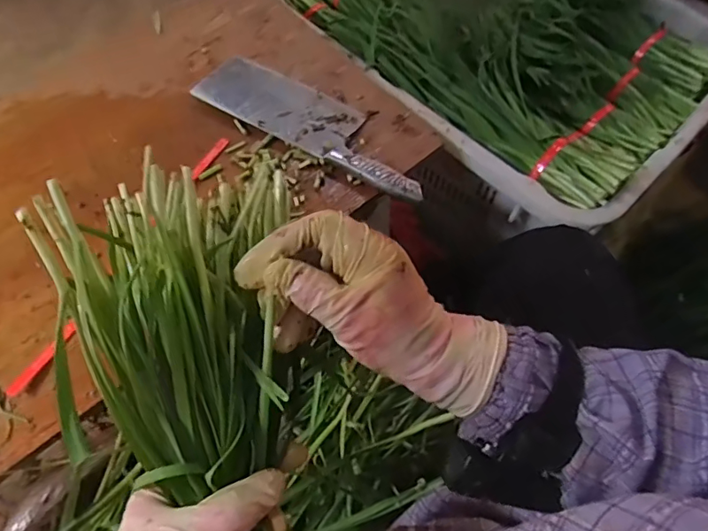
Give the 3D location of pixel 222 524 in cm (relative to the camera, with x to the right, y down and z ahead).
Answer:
(-6.8, 13.5, 26.5)

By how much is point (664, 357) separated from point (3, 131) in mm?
699

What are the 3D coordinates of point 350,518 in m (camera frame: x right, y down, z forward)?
(-0.004, 0.239, 0.482)

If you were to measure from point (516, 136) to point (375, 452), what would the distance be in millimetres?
403

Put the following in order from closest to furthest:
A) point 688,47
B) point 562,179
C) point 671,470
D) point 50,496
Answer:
point 671,470, point 50,496, point 562,179, point 688,47

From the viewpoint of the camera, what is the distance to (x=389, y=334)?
0.280 m

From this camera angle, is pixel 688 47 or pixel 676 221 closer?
pixel 688 47

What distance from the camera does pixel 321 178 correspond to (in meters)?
0.581

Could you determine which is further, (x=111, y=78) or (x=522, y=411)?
(x=111, y=78)

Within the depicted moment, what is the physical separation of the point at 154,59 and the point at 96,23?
73.9 cm

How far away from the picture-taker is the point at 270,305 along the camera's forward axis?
0.296m

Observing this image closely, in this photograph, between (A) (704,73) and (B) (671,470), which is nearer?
(B) (671,470)

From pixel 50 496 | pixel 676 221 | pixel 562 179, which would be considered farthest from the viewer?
pixel 676 221

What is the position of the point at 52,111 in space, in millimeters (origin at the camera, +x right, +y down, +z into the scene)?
(-364, -187, 614)

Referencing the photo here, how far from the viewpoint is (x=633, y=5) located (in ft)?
2.328

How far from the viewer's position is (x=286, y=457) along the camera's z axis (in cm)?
31.7

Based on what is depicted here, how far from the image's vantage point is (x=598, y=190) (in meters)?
0.566

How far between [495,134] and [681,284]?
426 mm

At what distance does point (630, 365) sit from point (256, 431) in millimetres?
223

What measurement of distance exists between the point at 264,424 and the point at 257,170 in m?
0.356

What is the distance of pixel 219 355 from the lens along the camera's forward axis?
0.963ft

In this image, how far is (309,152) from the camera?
58.7 centimetres

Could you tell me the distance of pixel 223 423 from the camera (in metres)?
0.288
